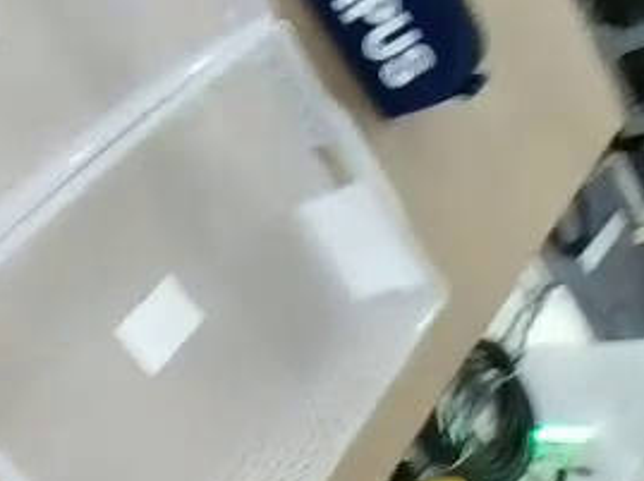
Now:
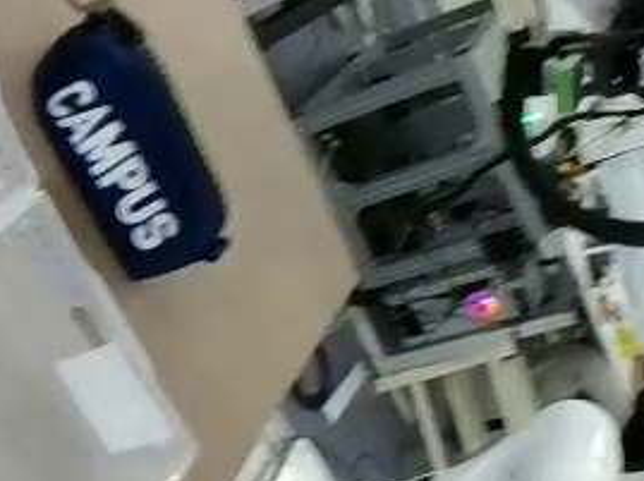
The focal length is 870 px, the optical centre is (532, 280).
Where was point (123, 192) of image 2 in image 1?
[370, 27]
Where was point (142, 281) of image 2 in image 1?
[393, 118]
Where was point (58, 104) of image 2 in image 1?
out of view
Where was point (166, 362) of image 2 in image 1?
[417, 204]
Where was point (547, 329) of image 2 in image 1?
out of view
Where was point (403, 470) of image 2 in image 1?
out of view
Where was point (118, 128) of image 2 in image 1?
out of view
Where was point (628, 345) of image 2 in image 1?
out of view
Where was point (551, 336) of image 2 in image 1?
out of view
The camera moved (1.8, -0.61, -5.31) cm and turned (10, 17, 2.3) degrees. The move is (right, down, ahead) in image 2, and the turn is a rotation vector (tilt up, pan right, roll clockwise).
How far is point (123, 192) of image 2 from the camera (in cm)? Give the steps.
In image 1: (370, 27)
Lens distortion: too large to triangulate
Depth ≈ 61.7 cm
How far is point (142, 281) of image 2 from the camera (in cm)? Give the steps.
In image 1: (393, 118)
Lens distortion: too large to triangulate
Depth ≈ 66.6 cm
